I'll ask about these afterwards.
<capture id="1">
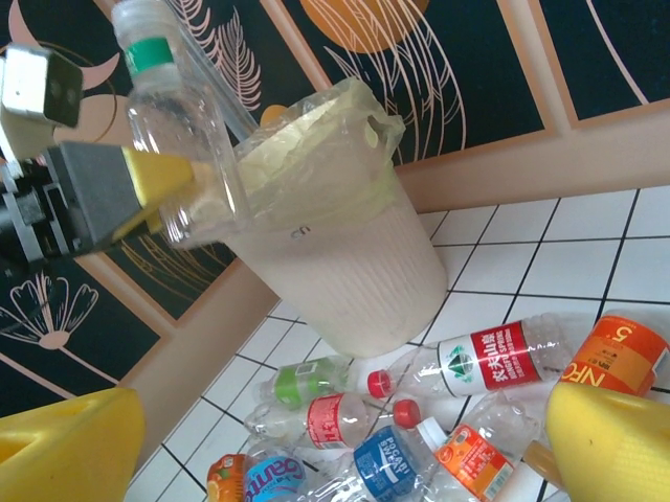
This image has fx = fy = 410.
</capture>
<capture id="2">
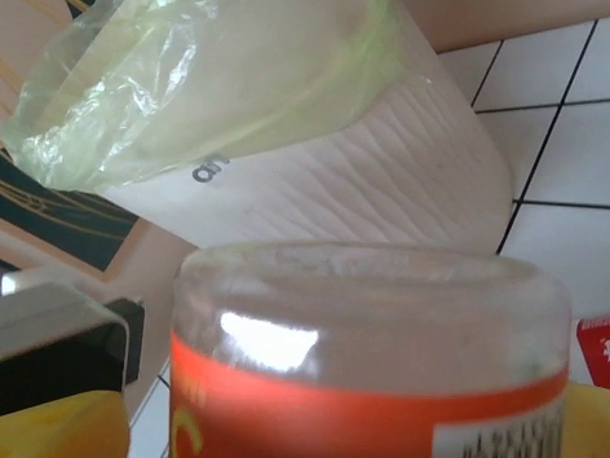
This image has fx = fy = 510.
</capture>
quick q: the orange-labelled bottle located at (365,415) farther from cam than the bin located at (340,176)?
no
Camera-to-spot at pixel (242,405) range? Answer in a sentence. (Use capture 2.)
The spot at pixel (242,405) sits about 69 mm away.
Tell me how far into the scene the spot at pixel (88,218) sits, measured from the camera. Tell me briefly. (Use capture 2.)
Depth: 688 mm.
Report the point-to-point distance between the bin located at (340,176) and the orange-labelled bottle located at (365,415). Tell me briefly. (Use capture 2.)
About 247 mm, straight-line.
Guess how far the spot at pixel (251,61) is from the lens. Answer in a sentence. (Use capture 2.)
Its depth is about 234 mm.
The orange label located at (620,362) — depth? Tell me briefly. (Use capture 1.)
Looks like 335 mm.
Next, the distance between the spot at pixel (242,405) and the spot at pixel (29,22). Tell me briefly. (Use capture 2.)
Looks like 706 mm.
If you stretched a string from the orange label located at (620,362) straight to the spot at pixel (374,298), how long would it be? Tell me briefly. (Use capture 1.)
Just about 268 mm.
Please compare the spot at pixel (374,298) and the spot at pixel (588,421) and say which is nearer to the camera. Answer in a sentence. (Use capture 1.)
Pretty sure it's the spot at pixel (588,421).
